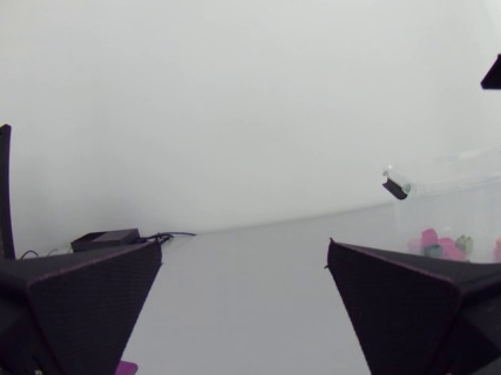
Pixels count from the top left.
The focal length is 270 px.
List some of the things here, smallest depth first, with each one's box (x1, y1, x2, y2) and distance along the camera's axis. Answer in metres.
- pink block: [445, 246, 467, 261]; 0.276 m
- pink block: [421, 229, 438, 247]; 0.280 m

